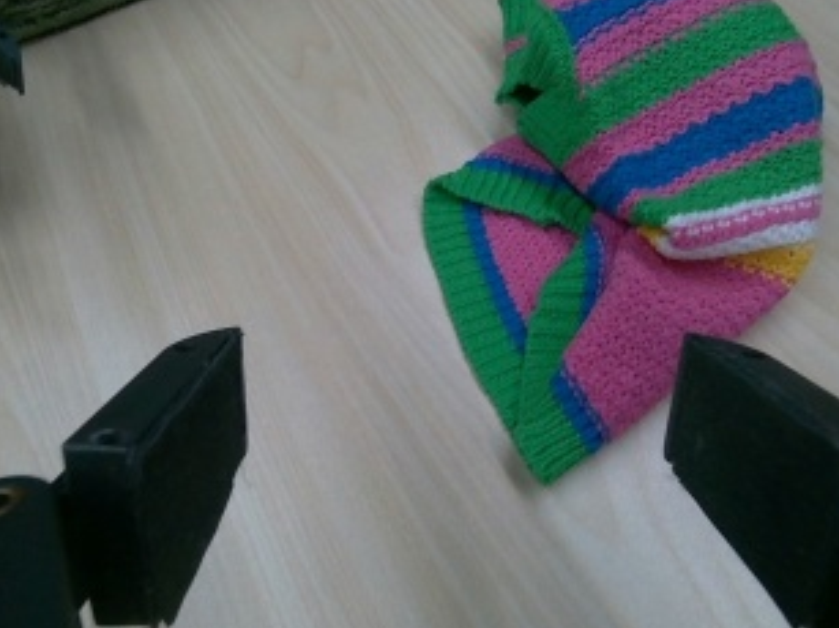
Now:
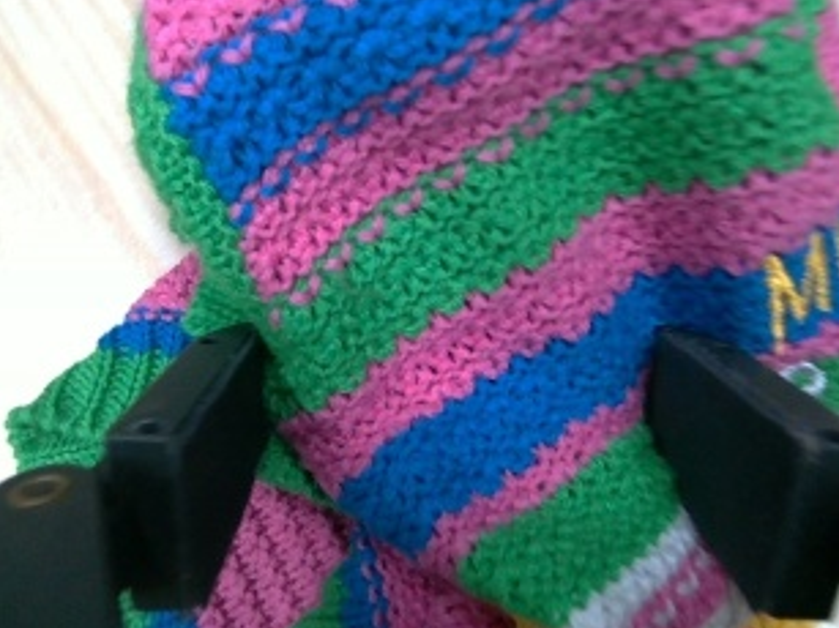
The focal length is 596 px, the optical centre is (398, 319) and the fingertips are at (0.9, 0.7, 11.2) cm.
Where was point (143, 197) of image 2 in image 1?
[471, 105]
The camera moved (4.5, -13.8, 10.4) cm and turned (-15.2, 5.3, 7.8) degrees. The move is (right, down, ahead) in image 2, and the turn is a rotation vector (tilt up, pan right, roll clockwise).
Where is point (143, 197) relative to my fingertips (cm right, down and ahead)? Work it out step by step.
In image 1: (471, 105)
Lens distortion: small
With the camera's turn undone = (471, 105) rotated by (15.2, -5.3, -7.8) degrees = (376, -101)
Disparity in y = -101 - 197 = -298 px
Pixels from centre = -101 - 319 = -420 px
Depth = (focal length * move down - pixels from centre * move ahead) / disparity = (596 * (-13.8) - (-420) * 10.4) / (-298) = (-8224.8 - (-4368)) / (-298) = -3856.8 / (-298) = 12.9 cm
Right of the camera = (x - centre x) * depth / focal length = (143 - 398) * 12.9 / 596 = -5.5 cm
Down from the camera = (y - centre y) * depth / focal length = (197 - 319) * 12.9 / 596 = -2.6 cm
Offset = (right, down, depth) - fingertips = (-5.5, -2.6, 12.9) - (0.9, 0.7, 11.2) = (-6.4, -3.3, 1.7) cm
Between the fingers? no
